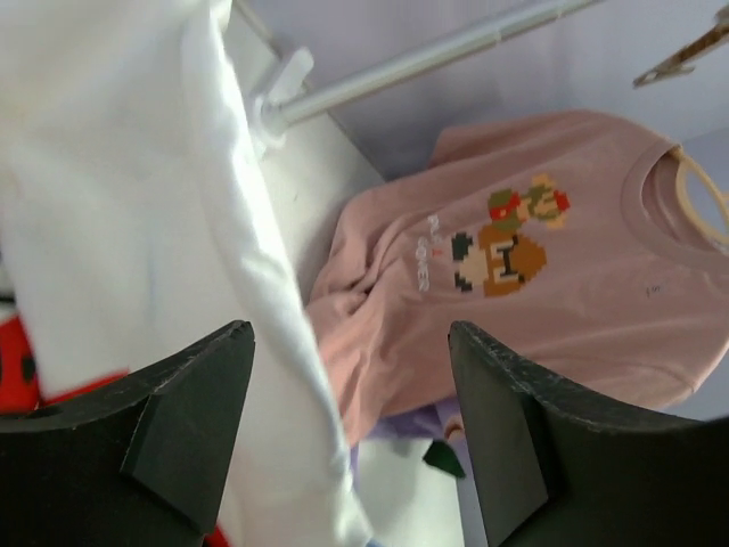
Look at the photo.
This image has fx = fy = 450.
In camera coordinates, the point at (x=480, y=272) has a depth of 22.0 inches.
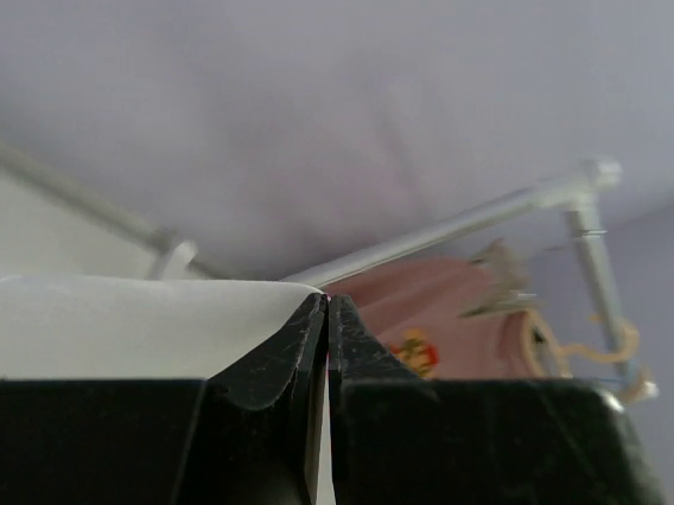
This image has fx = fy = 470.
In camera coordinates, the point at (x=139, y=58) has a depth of 17.7 inches.
